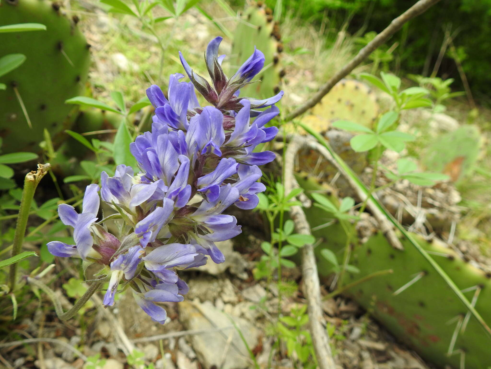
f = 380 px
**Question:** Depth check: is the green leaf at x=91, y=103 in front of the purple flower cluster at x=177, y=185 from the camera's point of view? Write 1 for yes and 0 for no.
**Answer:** 0

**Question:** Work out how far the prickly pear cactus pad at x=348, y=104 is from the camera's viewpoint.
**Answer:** 36.9cm

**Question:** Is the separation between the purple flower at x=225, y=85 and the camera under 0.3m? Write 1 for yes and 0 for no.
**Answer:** 1

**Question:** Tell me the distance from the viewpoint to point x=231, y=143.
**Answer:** 10.5cm

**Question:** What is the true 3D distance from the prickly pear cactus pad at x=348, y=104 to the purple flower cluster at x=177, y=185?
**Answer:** 30.6cm

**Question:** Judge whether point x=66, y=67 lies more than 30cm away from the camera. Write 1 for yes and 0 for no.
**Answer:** 0

